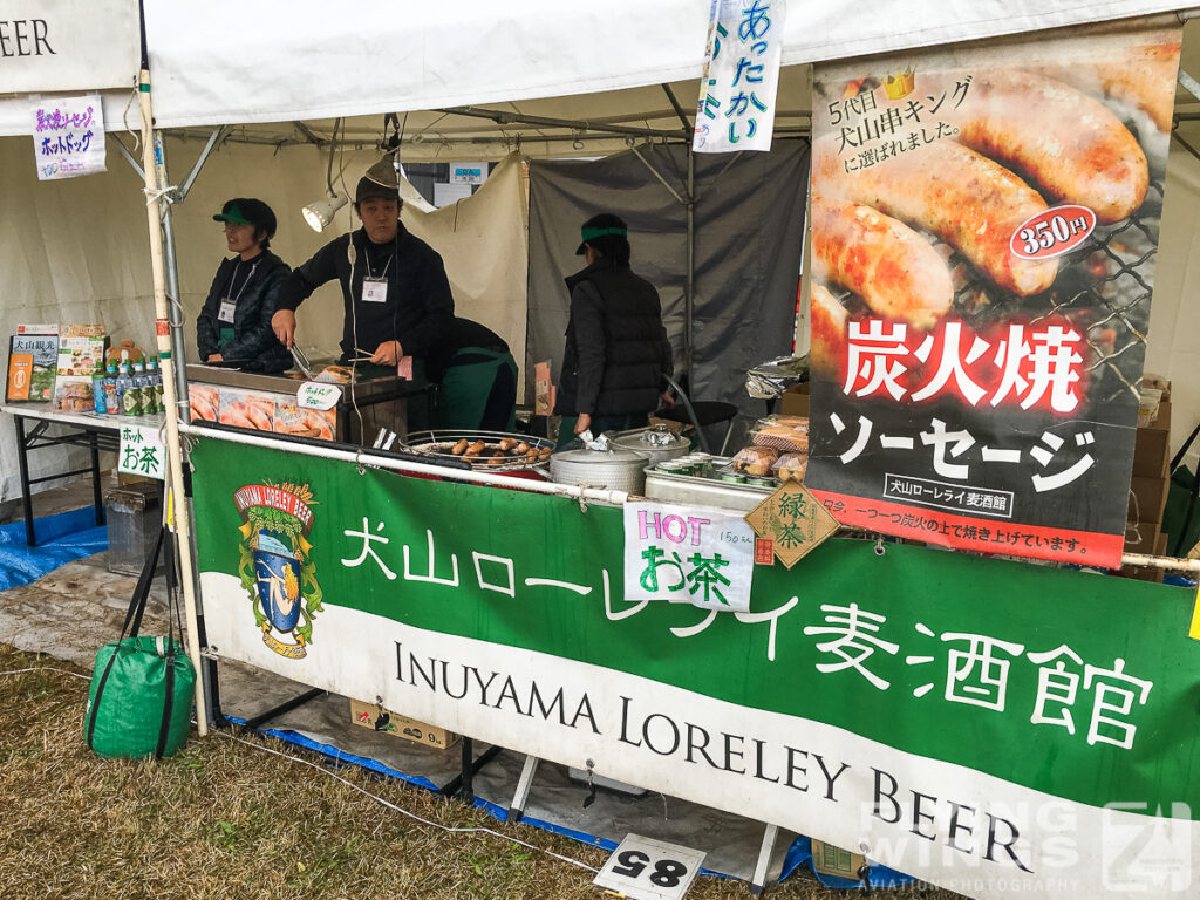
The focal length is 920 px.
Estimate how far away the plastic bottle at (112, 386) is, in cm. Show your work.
Endpoints: (110, 363), (113, 414)
Actual span ≈ 32.2 cm
Span in the image = sqrt((113 - 110)^2 + (414 - 363)^2) = 51 px
Distance from the camera = focal length * actual span / span in the image = 920 * 32.2 / 51 = 580.9 cm
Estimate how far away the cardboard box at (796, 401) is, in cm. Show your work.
Endpoints: (802, 383), (802, 417)
Actual span ≈ 13.7 cm
Span in the image = 417 - 383 = 34 px
Distance from the camera = focal length * actual span / span in the image = 920 * 13.7 / 34 = 370.7 cm
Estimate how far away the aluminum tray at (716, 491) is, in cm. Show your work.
Endpoints: (645, 478), (768, 495)
Actual span ≈ 37.3 cm
Span in the image = sqrt((768 - 645)^2 + (495 - 478)^2) = 124 px
Distance from the camera = focal length * actual span / span in the image = 920 * 37.3 / 124 = 276.7 cm
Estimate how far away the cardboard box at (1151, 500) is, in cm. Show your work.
Endpoints: (1148, 477), (1148, 523)
Actual span ≈ 16.0 cm
Span in the image = 523 - 477 = 46 px
Distance from the camera = focal length * actual span / span in the image = 920 * 16.0 / 46 = 320.0 cm
